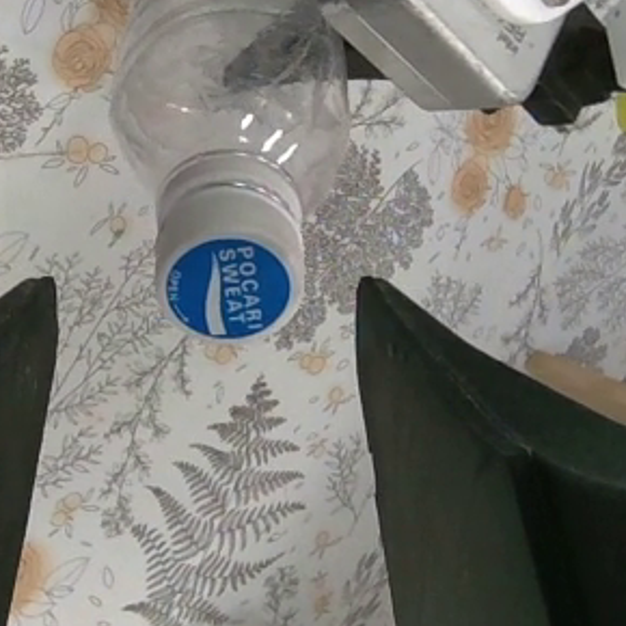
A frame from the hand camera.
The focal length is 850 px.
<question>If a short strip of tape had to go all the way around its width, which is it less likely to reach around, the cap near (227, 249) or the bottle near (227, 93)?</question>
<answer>the bottle</answer>
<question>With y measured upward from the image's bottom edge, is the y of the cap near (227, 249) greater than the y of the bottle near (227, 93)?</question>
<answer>no</answer>
